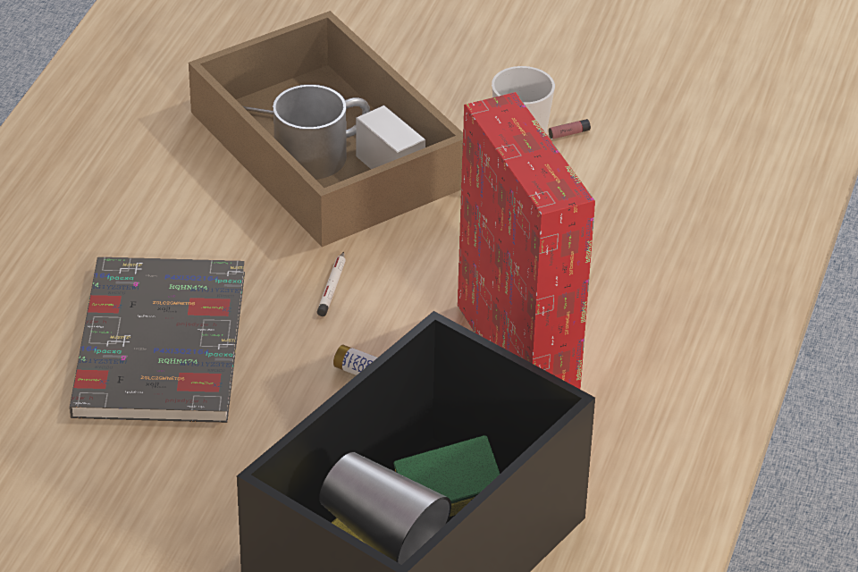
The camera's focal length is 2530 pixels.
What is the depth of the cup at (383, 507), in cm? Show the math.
Actual size ≈ 12.0 cm
Endpoints: (328, 474), (432, 536)
Size in the image = √((432 − 328)² + (536 − 474)²) = 121 px
Distance = focal length × actual size / size in the image = 2530 × 12.0 / 121 = 250.9 cm
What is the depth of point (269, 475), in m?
2.400
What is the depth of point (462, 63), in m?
3.154
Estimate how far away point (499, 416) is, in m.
2.556
